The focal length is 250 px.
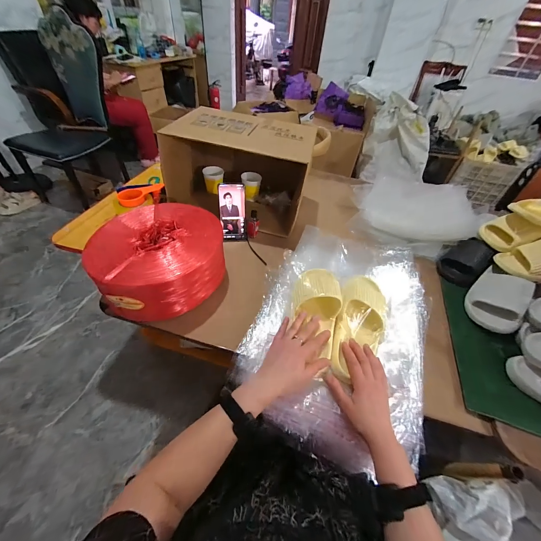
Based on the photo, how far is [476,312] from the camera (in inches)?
24.31

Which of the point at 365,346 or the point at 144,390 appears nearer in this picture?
the point at 365,346

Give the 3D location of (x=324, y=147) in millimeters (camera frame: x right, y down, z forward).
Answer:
(306, -690, 1384)

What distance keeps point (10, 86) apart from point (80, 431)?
2.43 m

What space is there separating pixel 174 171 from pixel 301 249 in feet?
1.47

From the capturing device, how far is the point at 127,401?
1033 millimetres

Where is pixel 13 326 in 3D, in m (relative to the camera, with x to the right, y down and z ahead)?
(-1.240, 0.268, 1.184)

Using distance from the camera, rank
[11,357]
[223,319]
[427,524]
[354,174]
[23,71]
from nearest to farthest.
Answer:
[427,524] < [223,319] < [11,357] < [23,71] < [354,174]

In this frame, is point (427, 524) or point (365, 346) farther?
point (365, 346)

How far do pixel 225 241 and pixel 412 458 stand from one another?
0.64 m

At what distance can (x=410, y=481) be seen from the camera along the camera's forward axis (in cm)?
36.8

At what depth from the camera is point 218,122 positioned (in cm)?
72.2

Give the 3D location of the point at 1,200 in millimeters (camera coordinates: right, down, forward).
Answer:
(-1838, -482, 1679)

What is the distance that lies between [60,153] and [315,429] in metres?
2.49

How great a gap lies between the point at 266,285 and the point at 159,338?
2.563 ft

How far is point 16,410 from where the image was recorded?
96.6cm

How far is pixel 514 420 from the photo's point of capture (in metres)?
0.50

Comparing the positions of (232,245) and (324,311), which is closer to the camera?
(324,311)

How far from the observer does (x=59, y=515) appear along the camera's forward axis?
2.628 ft

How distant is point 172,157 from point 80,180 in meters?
1.50

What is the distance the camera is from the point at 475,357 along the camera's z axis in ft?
1.86

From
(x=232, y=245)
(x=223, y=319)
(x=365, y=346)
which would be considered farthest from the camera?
(x=232, y=245)

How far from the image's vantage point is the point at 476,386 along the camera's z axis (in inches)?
21.48
